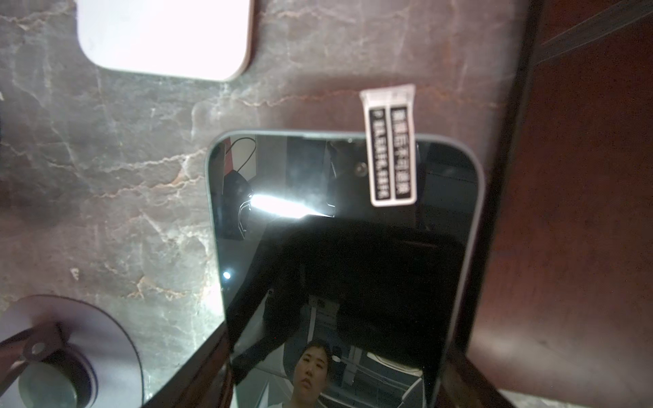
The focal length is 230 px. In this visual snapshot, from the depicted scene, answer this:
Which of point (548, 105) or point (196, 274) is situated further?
point (196, 274)

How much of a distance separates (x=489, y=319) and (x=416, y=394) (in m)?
0.040

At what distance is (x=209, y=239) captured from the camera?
0.330 feet

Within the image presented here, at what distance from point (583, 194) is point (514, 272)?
3.3cm

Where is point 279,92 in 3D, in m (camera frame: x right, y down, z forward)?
(-0.017, -0.039, 0.090)

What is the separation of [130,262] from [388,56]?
0.452ft

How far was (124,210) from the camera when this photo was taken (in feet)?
0.337

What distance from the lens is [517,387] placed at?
9.0cm

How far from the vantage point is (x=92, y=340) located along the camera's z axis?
0.112m

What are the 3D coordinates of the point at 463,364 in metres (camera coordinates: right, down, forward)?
(0.041, 0.045, 0.066)

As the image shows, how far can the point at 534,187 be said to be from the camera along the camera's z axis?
0.079 metres

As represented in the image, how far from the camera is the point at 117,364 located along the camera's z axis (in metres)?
0.112

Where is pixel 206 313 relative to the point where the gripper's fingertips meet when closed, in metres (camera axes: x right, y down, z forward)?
(-0.052, -0.001, 0.011)

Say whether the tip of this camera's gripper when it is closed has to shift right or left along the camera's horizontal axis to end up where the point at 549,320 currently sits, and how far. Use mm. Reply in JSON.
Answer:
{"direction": "right", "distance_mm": 85}

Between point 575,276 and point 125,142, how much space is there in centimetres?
18.3

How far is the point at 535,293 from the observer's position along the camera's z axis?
0.084 meters

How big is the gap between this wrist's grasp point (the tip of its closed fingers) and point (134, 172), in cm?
10.1

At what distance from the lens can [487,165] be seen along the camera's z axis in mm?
86

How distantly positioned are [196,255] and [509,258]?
12.5 centimetres

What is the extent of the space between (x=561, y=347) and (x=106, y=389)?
0.665 ft

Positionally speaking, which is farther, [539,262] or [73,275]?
[73,275]

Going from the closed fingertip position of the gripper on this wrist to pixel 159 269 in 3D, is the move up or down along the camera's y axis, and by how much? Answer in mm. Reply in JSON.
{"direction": "up", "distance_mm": 20}

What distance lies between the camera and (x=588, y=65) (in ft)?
0.240

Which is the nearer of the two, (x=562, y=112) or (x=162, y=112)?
(x=562, y=112)

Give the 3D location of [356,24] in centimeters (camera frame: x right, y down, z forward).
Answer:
(1.3, -6.0, 8.4)
